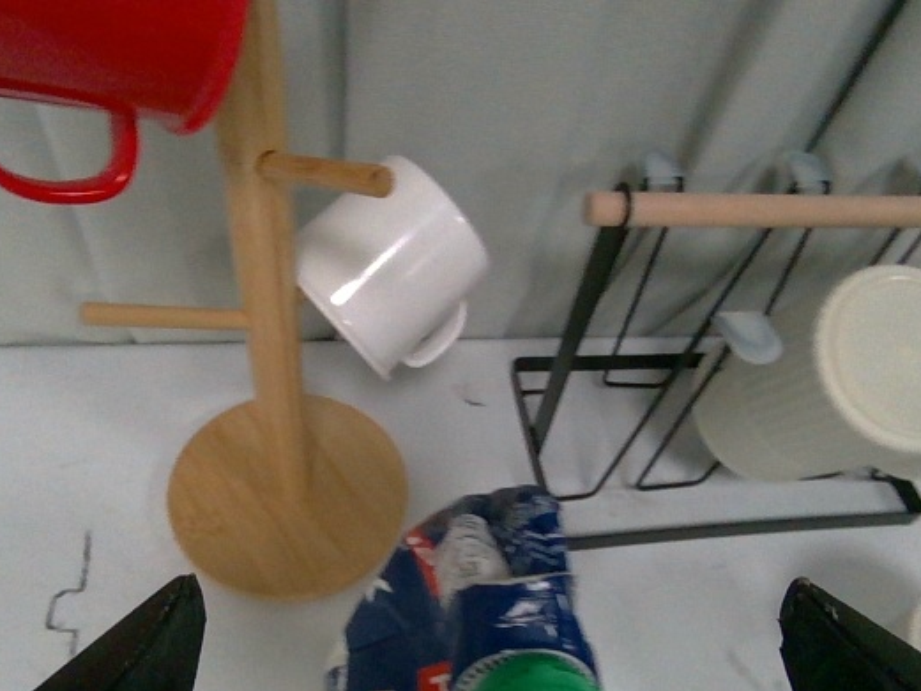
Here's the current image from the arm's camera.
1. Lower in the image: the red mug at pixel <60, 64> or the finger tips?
the finger tips
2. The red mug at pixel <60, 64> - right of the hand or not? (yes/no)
no
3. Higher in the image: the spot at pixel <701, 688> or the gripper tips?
the gripper tips
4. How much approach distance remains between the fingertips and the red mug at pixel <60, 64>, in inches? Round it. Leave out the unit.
4
